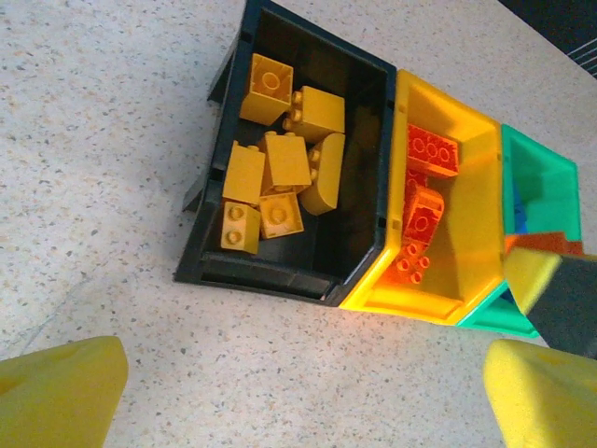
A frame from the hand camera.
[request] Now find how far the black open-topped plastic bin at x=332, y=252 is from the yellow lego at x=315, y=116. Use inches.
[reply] 4 inches
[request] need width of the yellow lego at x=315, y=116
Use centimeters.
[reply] 4 centimeters
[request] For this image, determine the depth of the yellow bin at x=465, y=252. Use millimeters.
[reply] 314 millimeters
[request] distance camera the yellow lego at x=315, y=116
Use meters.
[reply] 0.28 meters
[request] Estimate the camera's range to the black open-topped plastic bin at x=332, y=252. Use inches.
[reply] 11 inches
